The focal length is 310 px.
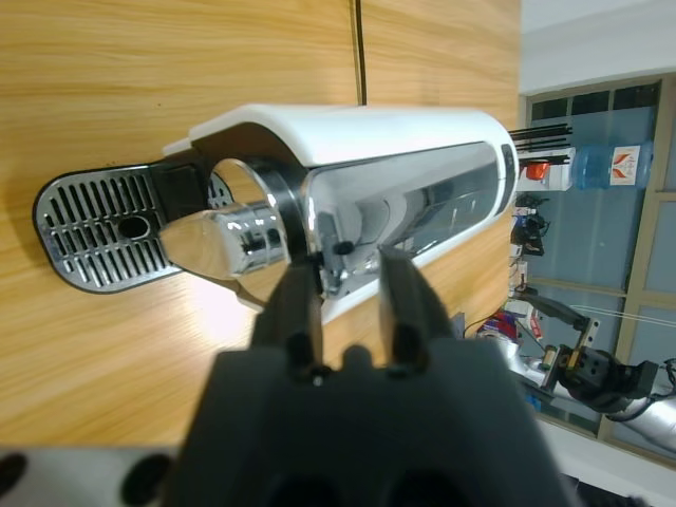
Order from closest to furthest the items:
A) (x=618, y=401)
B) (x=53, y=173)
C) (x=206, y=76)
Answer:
1. (x=53, y=173)
2. (x=206, y=76)
3. (x=618, y=401)

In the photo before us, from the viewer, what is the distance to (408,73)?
0.467m

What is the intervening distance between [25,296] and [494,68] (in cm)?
85.5

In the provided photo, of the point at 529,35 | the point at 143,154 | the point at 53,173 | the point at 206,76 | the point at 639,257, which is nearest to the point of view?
the point at 53,173

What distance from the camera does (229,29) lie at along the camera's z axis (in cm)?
27.7

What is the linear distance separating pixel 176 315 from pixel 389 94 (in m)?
0.397

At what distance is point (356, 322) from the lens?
47.9 cm

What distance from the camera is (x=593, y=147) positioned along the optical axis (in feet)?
5.870

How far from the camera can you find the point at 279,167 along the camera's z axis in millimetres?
123

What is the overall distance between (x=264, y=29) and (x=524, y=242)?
2.188 m

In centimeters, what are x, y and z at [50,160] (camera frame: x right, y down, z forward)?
(-20.0, -7.7, 20.8)

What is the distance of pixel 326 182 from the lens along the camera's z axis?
0.396 feet

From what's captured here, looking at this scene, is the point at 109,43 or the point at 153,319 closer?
the point at 109,43

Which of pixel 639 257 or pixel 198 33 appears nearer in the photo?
pixel 198 33

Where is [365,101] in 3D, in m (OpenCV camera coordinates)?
(0.028, -0.228, 0.415)

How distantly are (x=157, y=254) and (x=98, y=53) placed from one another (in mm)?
147

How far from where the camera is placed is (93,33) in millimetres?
211

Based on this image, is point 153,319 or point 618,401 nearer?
point 153,319

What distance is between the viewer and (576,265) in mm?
2155

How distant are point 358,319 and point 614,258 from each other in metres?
2.299

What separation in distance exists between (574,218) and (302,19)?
232.8 centimetres

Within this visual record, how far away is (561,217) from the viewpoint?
2099 millimetres

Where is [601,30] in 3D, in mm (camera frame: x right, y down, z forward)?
(1188, -1130, 1392)
